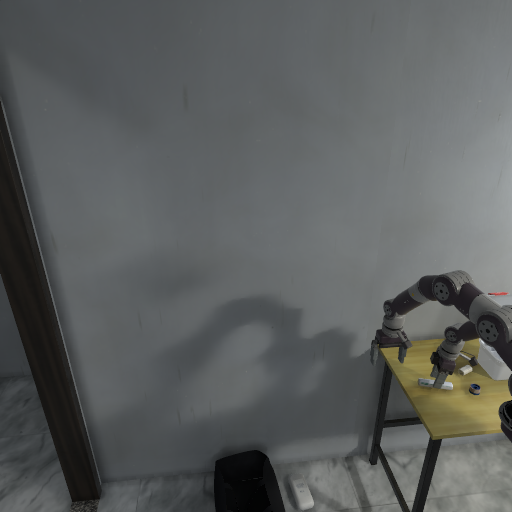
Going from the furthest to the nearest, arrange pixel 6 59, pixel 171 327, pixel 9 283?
1. pixel 171 327
2. pixel 9 283
3. pixel 6 59

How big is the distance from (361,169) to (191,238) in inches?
25.98

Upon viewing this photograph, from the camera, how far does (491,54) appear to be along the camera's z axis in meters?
1.357

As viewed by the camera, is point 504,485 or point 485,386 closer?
point 485,386

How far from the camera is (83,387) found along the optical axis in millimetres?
1754

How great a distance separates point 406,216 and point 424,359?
614mm

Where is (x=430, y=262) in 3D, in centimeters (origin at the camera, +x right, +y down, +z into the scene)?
(70.7, 2.6, 168.1)

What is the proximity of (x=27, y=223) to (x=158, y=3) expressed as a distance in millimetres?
790

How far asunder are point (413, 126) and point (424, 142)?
0.075 meters

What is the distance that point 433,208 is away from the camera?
1.576m

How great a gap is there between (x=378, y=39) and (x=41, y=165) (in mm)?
1148

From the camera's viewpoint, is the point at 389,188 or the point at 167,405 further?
the point at 167,405

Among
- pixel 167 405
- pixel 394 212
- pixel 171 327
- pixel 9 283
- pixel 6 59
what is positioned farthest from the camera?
pixel 167 405

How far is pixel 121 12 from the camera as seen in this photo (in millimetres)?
1190

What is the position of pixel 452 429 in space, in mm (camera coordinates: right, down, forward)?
(666, 588, 1405)

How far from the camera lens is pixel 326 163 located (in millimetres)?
1452

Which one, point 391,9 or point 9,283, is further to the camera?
point 9,283

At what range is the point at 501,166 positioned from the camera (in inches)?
60.37

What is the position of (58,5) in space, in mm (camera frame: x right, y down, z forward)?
(-556, -705, 1166)

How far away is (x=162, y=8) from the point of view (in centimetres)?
119.8

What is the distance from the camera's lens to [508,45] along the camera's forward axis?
53.18 inches

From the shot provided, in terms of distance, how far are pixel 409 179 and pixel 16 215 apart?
52.98 inches

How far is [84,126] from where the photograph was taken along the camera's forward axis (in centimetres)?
131.1
